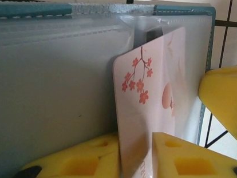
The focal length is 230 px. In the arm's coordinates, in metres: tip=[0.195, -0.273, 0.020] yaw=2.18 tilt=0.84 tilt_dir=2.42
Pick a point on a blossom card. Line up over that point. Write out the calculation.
Blossom card: at (146, 87)
Going straight down, the gripper lands at: (137, 142)
Error right in the picture ≈ 0.003 m
Error up in the picture ≈ 0.024 m
Picture right, in the arm's axes = (cos(yaw), sin(yaw)) = (cos(2.18), sin(2.18)) = (-0.572, 0.820)
Picture up, in the arm's axes = (-sin(yaw), cos(yaw)) = (-0.820, -0.572)
Move = error right * picture right + error up * picture up = 0.003 * (-0.572, 0.820) + 0.024 * (-0.820, -0.572) = (-0.021, -0.011) m
Goal = tip + move = (0.195, -0.273) + (-0.021, -0.011) = (0.174, -0.284) m
Length of the move = sqrt((-0.021)^2 + (-0.011)^2) = 0.024 m
Already lined up (within 0.02 m)? 0.024 >= 0.02, so no
